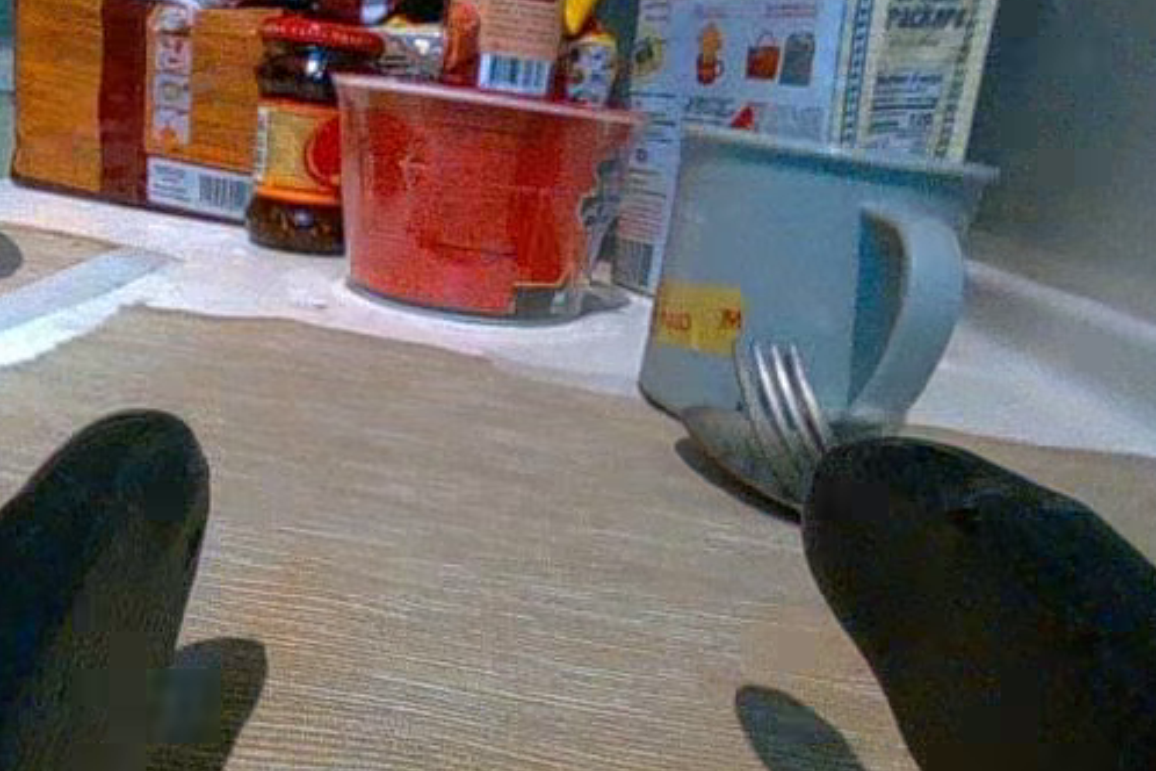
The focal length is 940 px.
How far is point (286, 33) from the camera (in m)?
0.422
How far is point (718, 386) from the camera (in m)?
0.247
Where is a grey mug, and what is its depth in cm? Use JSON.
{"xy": [808, 293], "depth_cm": 23.0}
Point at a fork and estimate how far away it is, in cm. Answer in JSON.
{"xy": [781, 423], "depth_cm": 22.1}
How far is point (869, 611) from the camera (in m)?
0.092
